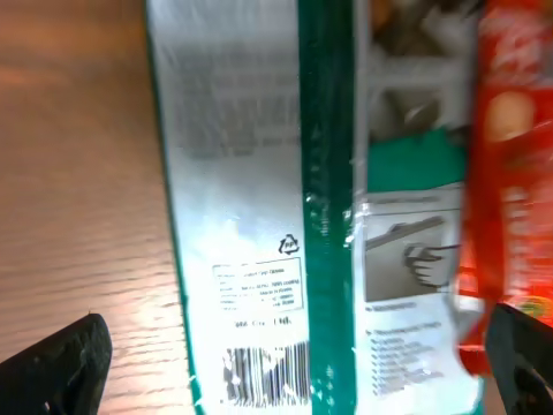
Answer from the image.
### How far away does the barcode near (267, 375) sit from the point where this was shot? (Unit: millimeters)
159 mm

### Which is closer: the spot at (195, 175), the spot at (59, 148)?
the spot at (195, 175)

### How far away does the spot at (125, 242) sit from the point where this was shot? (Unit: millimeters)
175 mm

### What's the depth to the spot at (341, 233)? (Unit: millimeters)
146 mm

